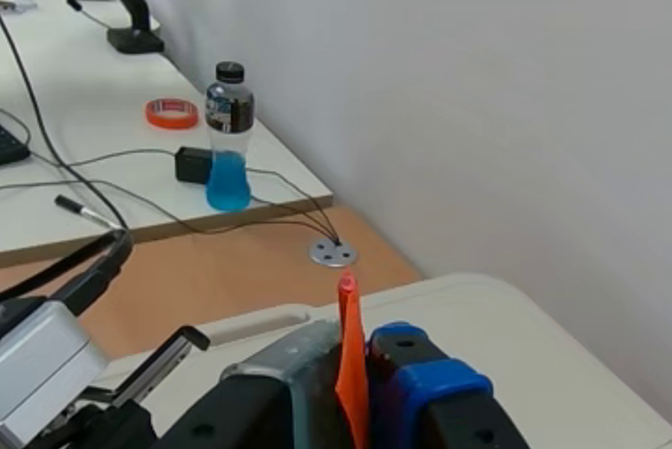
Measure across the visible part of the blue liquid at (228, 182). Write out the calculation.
Physical span ≈ 9.1 cm
Edges: (228, 151), (228, 211)
Span in pixels = 211 - 151 = 60 px
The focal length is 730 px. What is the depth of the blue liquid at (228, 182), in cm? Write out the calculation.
Depth = focal length · physical span / span in pixels = 730 · 9.1 / 60 = 110.7 cm
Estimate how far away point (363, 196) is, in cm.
118.2
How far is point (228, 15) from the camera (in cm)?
138.8
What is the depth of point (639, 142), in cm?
73.8
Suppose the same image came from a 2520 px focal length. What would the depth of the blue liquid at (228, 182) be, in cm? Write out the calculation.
Depth = focal length · physical span / span in pixels = 2520 · 9.1 / 60 = 382.2 cm
